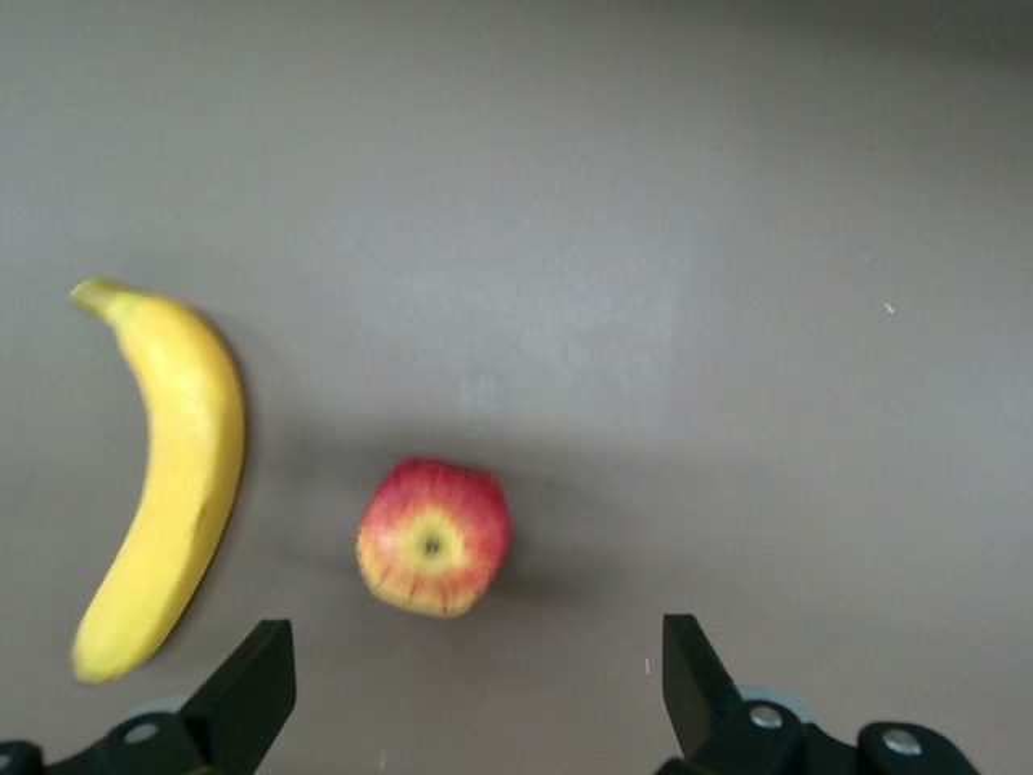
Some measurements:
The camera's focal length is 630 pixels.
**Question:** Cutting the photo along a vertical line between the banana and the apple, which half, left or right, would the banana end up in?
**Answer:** left

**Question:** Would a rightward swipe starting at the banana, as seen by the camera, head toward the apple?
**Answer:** yes

